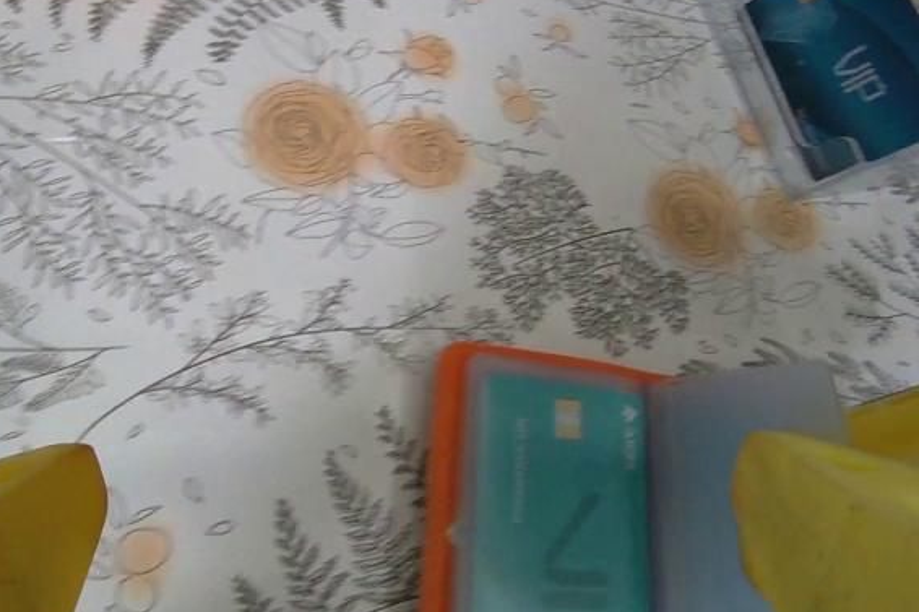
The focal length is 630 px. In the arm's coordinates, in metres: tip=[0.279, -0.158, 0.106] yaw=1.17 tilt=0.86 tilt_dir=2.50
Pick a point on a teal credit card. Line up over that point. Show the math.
Teal credit card: at (559, 525)
Spot straight below the gripper: (327, 479)
Offset right in the picture ≈ 0.062 m
Offset up in the picture ≈ -0.012 m
Picture right, in the arm's axes = (cos(yaw), sin(yaw)) = (cos(1.17), sin(1.17)) = (0.390, 0.921)
Picture up, in the arm's axes = (-sin(yaw), cos(yaw)) = (-0.921, 0.390)
Move = offset right · picture right + offset up · picture up = 0.062 · (0.390, 0.921) + (-0.012) · (-0.921, 0.390) = (0.035, 0.052) m
Target = tip + move = (0.279, -0.158) + (0.035, 0.052) = (0.314, -0.106) m
Distance to move = √(0.035² + 0.052²) = 0.063 m
Lined up already (within 0.02 m)? 0.063 ≥ 0.02, so no
